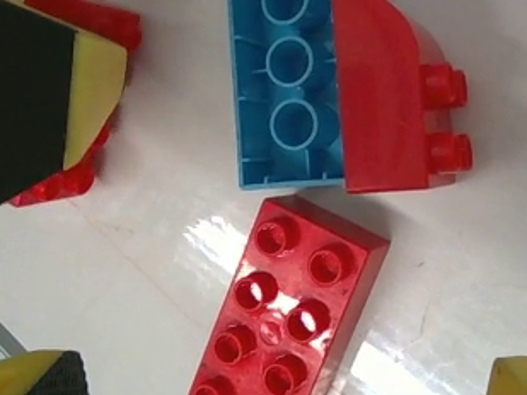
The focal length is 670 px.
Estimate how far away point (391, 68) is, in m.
0.149
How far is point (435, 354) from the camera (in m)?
0.175
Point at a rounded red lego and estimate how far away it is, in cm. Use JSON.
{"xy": [389, 96], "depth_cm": 14.9}
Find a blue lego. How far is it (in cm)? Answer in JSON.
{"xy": [287, 55], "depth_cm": 17.2}
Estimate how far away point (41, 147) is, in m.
0.164
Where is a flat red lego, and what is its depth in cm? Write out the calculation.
Location: (287, 326)
Endpoints: (223, 305), (341, 354)
Size in pixels = √((341 - 223)² + (354 - 305)²) = 128 px
True size ≈ 3.4 cm
Depth = focal length · true size / size in pixels = 670 · 3.4 / 128 = 17.8 cm
